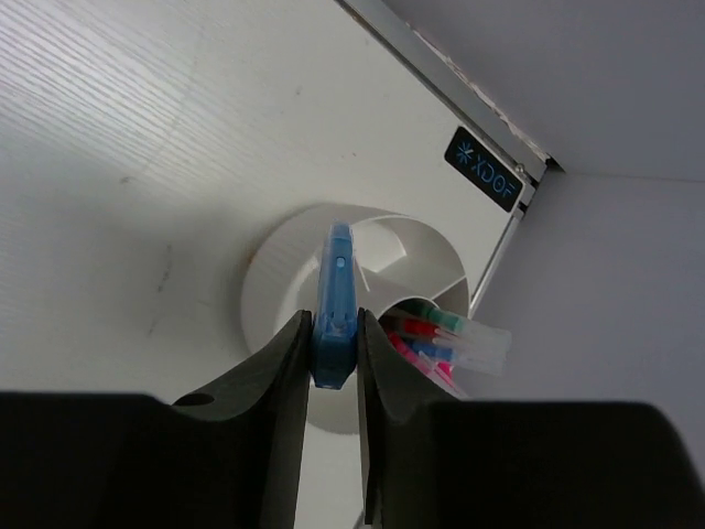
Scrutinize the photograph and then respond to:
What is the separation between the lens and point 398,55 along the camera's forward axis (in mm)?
348

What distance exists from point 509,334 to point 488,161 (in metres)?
0.23

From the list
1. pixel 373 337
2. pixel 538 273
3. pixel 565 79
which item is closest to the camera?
pixel 373 337

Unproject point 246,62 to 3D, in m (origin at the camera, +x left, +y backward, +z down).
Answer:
(0.070, -0.283, -0.138)

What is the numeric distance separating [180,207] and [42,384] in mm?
141

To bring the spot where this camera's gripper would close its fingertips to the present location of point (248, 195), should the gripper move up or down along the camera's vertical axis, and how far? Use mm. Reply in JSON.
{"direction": "up", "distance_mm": 70}

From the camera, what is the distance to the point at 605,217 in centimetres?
43.2

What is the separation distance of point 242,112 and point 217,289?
0.407 ft

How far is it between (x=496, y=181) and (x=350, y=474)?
0.32 m

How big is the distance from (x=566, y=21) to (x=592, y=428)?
33.0 cm

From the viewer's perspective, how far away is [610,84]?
1.050 feet

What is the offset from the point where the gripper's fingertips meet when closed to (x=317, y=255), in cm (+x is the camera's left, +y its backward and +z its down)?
(1.3, -9.1, -2.5)

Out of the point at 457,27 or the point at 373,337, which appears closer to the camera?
the point at 373,337

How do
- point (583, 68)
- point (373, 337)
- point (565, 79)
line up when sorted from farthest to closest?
point (565, 79), point (583, 68), point (373, 337)

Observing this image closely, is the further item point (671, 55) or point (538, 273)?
point (538, 273)

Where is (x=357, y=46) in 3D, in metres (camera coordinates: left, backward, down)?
(-0.003, -0.318, -0.166)

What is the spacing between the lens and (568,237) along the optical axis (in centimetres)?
45.3

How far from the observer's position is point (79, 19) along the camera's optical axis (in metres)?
0.24

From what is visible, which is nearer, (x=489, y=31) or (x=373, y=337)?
(x=373, y=337)

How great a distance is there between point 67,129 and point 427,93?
26.2cm

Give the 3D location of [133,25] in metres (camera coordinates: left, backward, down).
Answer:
(0.127, -0.248, -0.142)

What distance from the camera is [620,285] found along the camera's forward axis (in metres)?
0.40

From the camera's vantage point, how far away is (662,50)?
27.0 cm

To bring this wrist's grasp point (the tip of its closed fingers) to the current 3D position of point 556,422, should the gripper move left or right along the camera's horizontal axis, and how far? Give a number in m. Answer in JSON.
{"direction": "right", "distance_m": 0.022}

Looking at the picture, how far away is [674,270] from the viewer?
36.8cm

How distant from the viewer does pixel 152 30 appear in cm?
25.3

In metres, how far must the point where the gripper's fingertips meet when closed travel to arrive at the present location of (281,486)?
0.08
